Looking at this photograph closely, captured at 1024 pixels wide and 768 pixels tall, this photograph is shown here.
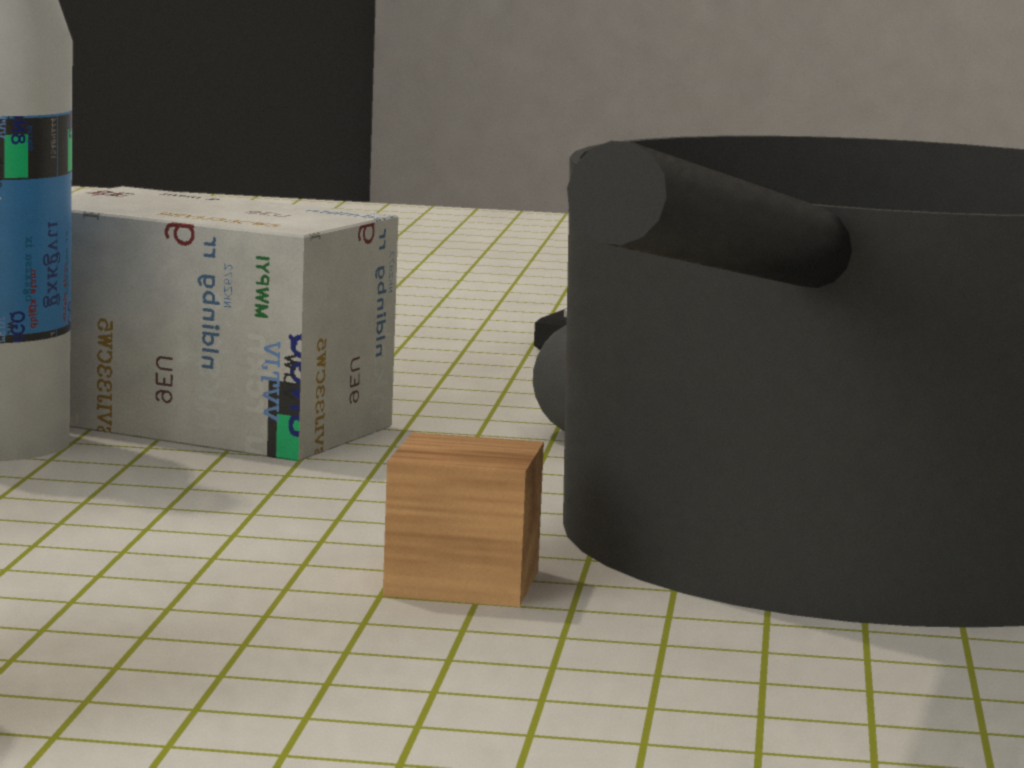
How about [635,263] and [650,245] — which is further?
[635,263]

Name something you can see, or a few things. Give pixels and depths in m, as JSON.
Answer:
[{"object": "cube", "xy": [463, 519], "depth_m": 0.712}]

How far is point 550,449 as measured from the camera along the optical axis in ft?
2.99

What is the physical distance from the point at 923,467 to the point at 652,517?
3.25 inches

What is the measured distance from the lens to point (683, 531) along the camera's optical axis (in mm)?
732

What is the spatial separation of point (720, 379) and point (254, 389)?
0.22 m

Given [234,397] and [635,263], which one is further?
[234,397]

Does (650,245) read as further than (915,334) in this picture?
No

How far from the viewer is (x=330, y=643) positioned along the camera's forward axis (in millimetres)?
674

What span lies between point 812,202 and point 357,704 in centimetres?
32.3

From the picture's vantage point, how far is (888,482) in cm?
70.4

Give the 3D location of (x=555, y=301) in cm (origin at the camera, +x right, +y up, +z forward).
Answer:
(2.1, 3.9, 122.5)

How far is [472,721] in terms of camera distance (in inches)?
24.31

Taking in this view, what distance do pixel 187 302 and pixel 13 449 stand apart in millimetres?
78

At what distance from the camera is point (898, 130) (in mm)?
3771

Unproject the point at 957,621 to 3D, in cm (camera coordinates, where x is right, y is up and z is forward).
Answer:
(12.3, -6.6, 71.2)

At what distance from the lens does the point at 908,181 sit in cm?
88.0

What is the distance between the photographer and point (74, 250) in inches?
35.48
